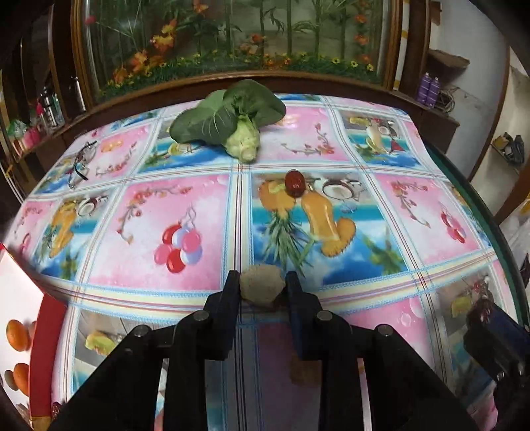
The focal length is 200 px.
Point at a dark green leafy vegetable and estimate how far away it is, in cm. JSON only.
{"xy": [232, 116], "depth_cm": 18.7}
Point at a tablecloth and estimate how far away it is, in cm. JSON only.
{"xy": [185, 212], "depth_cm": 16.6}
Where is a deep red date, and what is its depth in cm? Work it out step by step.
Location: (295, 180)
Edges: (294, 169), (297, 198)
Span in the image = sqrt((297 - 294)**2 + (198 - 169)**2) = 29 px
Physical span ~ 2.6 cm
Depth = focal length * physical span / span in the image = 200 * 2.6 / 29 = 17.9 cm
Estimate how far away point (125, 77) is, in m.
0.696
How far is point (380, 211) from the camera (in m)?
0.168
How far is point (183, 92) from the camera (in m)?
0.795
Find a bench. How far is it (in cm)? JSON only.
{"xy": [205, 212], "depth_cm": 16.5}
